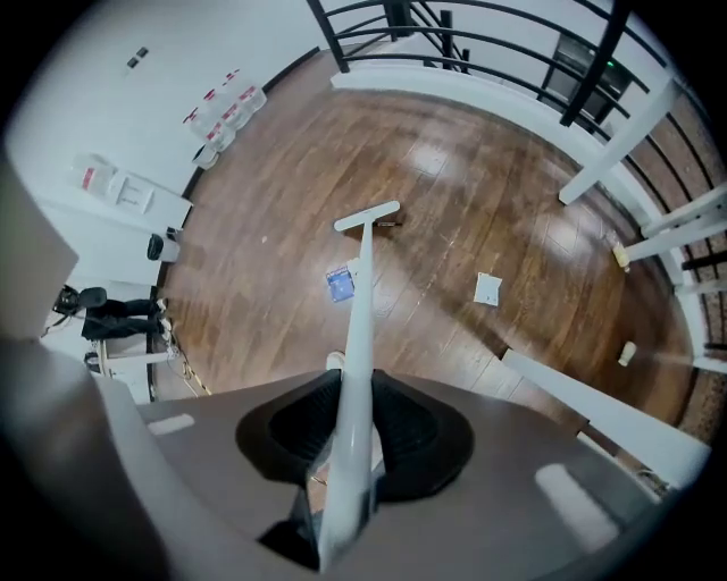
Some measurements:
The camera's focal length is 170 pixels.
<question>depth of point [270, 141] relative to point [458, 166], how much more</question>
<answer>0.360m.</answer>
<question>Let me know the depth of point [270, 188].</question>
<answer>0.854m.</answer>
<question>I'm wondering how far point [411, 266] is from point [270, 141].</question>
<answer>1.328m.</answer>
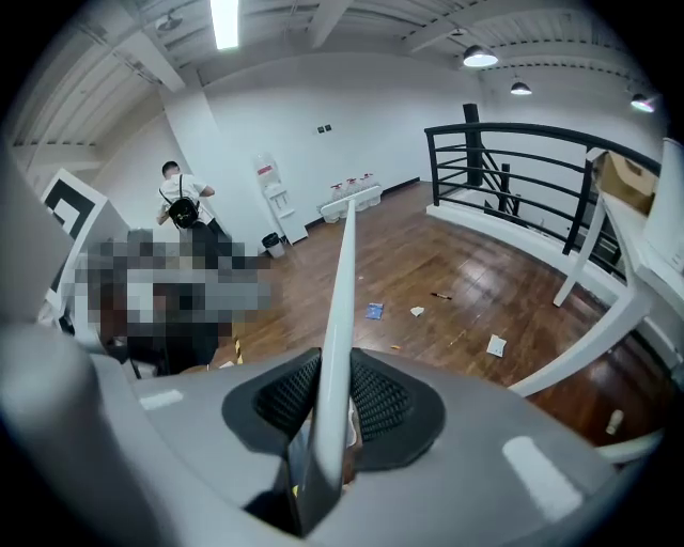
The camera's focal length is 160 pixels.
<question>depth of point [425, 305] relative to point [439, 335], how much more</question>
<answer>0.175m.</answer>
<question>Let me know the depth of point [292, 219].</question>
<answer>2.171m.</answer>
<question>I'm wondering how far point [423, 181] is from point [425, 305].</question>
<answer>3.106m.</answer>
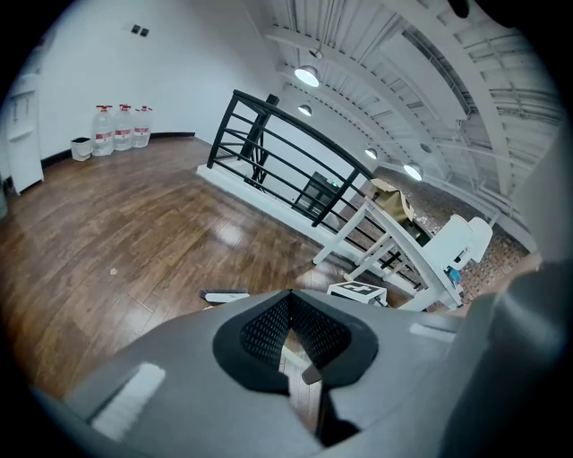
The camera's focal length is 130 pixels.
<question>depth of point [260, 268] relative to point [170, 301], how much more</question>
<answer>0.448m.</answer>
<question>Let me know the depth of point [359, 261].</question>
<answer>1.633m.</answer>
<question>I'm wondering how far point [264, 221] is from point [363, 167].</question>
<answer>1.139m.</answer>
